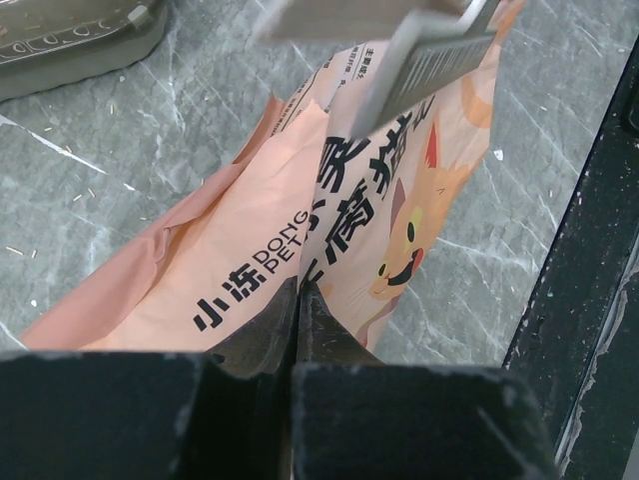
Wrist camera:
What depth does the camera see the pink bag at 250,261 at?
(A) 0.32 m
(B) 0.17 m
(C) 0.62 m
B

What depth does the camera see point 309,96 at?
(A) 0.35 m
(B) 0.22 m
B

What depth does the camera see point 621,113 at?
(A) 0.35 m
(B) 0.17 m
A

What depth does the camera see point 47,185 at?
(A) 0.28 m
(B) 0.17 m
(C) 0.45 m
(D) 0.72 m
A

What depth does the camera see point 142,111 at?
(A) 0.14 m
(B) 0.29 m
B

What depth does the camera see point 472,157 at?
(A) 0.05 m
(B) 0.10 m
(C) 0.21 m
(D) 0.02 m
C

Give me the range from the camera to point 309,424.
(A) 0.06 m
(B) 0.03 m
B

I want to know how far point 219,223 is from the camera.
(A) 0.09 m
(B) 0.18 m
B

